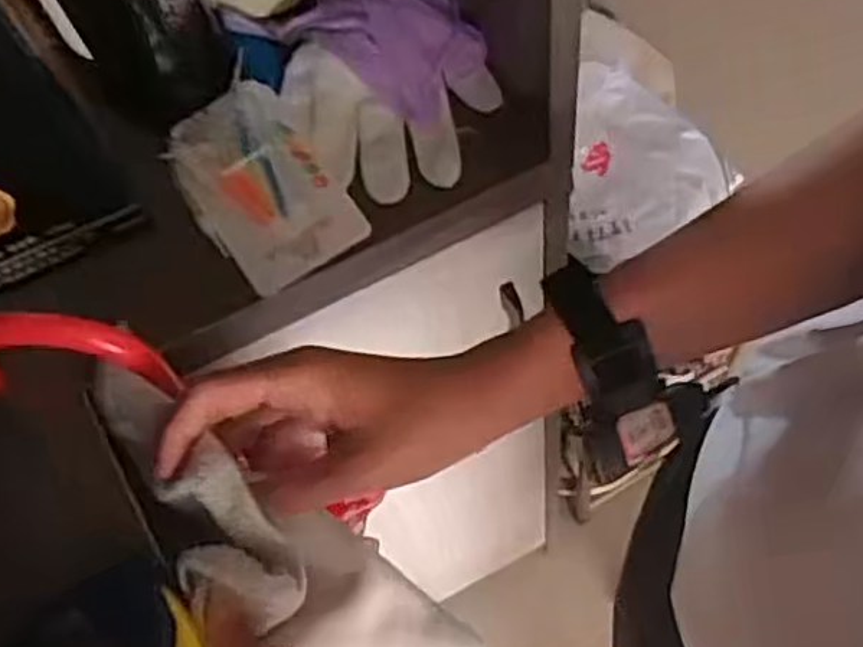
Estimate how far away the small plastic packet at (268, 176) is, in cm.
49.1
